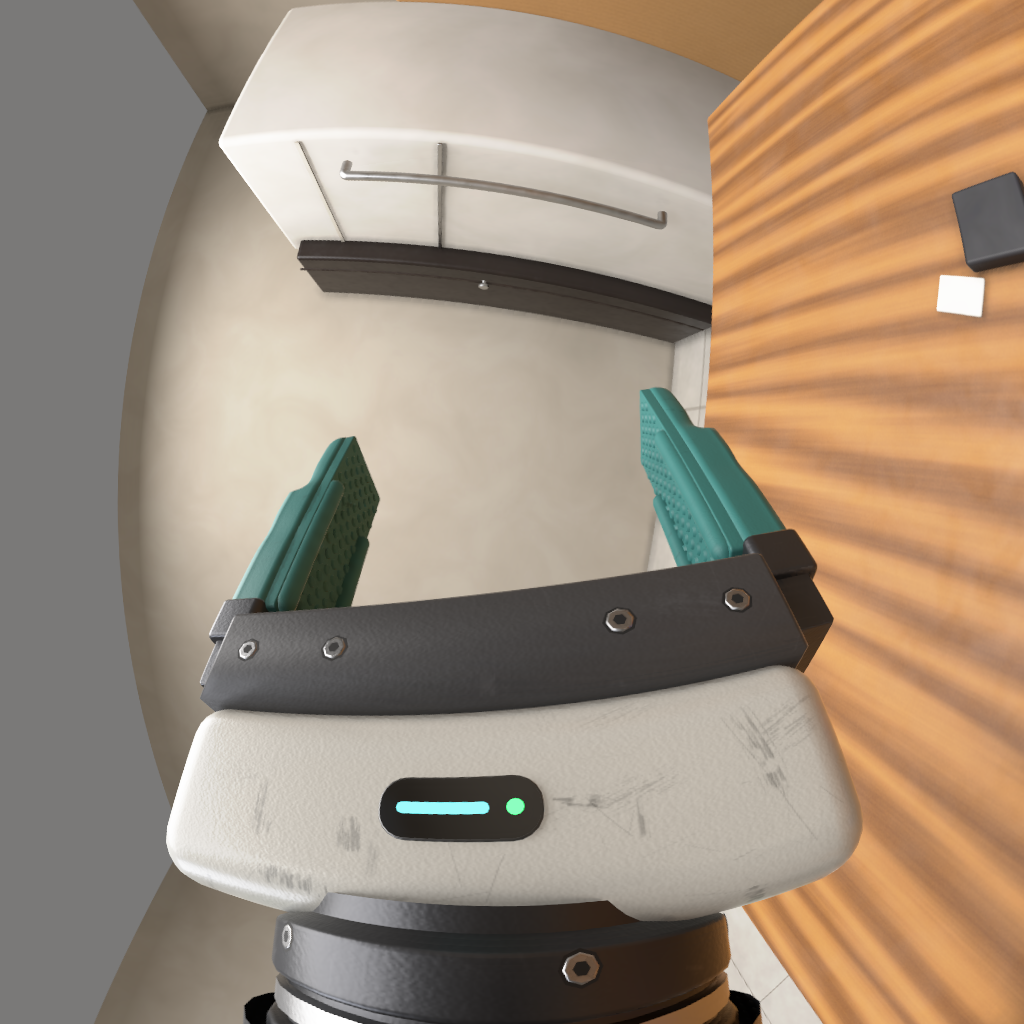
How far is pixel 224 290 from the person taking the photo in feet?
5.432

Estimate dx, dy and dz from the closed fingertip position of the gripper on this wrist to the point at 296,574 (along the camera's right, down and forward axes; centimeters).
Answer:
(-4.6, 3.7, -5.5)

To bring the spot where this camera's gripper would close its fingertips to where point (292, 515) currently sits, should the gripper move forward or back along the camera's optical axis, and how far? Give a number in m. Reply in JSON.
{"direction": "back", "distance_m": 0.038}

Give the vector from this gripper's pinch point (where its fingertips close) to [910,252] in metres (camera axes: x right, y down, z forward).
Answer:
(0.279, -0.157, 0.039)

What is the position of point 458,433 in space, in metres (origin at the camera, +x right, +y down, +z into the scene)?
(-0.228, -0.334, 1.913)

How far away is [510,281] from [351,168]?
0.751 meters

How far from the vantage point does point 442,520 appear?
6.409ft

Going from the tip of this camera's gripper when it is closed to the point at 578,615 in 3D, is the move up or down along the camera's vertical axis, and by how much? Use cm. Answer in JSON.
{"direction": "down", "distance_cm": 3.7}

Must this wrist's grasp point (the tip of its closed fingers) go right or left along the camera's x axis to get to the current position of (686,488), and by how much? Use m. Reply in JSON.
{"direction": "right", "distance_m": 0.044}

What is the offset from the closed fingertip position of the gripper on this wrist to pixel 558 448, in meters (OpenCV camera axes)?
(0.208, -0.257, 1.831)

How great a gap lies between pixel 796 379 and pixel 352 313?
1.878 metres

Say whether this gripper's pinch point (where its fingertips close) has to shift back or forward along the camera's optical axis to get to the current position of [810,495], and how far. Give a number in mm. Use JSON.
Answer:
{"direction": "forward", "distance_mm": 159}

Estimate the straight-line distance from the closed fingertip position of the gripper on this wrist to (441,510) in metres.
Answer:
1.820

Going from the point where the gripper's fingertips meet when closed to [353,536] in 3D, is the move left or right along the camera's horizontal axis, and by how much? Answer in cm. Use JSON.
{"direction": "left", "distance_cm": 4.5}

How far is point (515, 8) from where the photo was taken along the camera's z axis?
458mm

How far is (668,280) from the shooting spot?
1459 mm

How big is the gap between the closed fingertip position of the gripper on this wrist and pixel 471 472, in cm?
180.6

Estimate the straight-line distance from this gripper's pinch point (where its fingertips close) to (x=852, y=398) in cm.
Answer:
28.9

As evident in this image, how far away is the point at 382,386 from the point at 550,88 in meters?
1.339

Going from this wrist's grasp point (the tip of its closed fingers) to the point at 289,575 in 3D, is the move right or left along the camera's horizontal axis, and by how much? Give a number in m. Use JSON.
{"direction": "left", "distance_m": 0.048}
